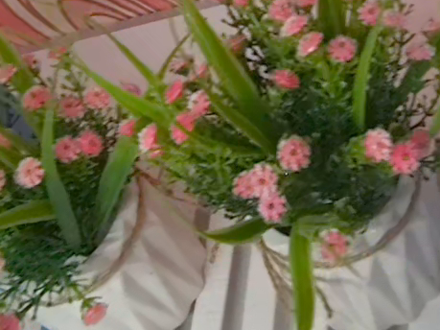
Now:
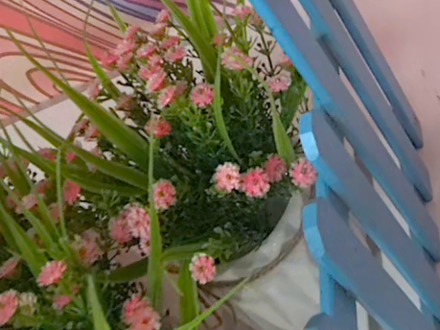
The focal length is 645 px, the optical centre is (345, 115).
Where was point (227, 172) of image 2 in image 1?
[379, 139]
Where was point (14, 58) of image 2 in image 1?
out of view
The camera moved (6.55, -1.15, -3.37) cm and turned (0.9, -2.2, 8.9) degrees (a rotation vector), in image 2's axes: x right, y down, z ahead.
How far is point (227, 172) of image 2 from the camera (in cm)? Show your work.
Same point in image 1: (379, 139)
Lens distortion: small, but non-square pixels can throw off triangulation
Depth ≈ 24.6 cm
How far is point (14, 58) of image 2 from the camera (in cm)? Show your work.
Same point in image 1: out of view, so can't triangulate
Depth ≈ 65.3 cm
